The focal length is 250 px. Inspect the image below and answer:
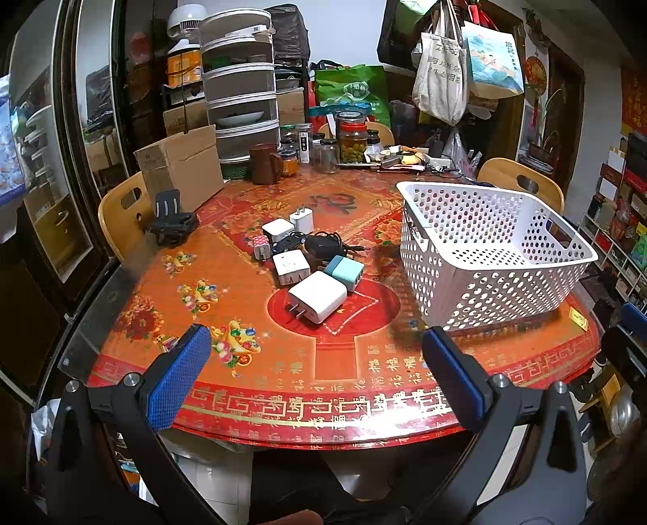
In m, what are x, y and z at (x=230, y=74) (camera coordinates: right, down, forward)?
(-0.302, -0.626, 0.661)

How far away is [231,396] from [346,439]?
0.147 meters

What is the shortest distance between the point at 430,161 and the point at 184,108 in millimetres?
1337

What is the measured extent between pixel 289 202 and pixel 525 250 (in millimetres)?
610

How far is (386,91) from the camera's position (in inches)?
47.37

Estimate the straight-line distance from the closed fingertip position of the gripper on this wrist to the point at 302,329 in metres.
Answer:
0.224

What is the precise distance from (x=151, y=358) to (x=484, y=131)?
1591mm

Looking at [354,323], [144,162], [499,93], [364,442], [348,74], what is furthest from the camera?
[348,74]

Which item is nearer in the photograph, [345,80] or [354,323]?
[354,323]

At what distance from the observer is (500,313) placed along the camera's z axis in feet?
0.878

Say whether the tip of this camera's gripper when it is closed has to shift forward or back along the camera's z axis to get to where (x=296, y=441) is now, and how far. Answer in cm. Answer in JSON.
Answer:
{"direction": "forward", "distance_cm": 8.2}

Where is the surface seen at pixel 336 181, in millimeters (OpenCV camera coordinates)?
(64, -238, 792)

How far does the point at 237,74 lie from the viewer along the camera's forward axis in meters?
0.665

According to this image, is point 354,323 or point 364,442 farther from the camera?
point 354,323

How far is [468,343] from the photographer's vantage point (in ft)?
0.934

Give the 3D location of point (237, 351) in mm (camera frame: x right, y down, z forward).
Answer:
(-109, 135, 311)

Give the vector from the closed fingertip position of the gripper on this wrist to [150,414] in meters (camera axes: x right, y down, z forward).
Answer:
(-0.051, 0.015, -0.079)

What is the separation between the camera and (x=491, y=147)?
1.056m

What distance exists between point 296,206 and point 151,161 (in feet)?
1.409

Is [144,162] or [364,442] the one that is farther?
[144,162]

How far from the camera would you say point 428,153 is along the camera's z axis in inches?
35.78

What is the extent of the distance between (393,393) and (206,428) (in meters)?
0.227

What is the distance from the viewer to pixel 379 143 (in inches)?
35.09

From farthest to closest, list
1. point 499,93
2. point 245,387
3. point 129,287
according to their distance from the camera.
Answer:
point 499,93 → point 129,287 → point 245,387

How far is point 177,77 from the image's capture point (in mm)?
1093

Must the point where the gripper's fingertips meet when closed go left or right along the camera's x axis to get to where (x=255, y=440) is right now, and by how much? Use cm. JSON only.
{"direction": "left", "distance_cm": 6.8}

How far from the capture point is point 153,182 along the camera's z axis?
568 millimetres
